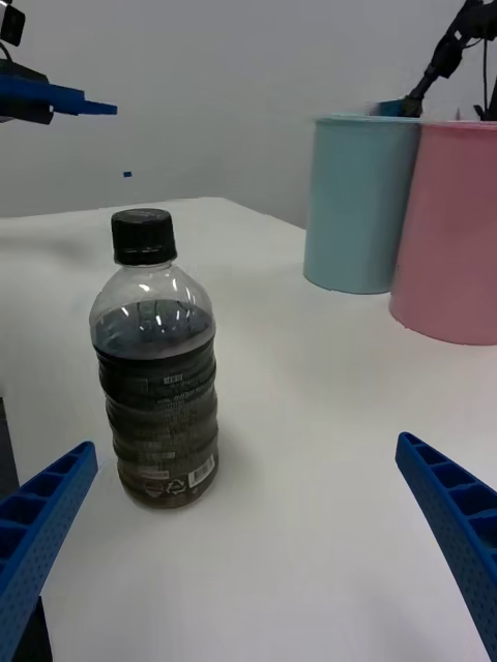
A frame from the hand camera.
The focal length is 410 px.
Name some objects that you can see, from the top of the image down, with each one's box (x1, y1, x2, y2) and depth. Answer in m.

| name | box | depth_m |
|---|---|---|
| light blue bucket | [304, 116, 419, 294] | 0.494 |
| pink bucket | [390, 122, 497, 345] | 0.440 |
| plastic bottle | [90, 209, 218, 508] | 0.203 |

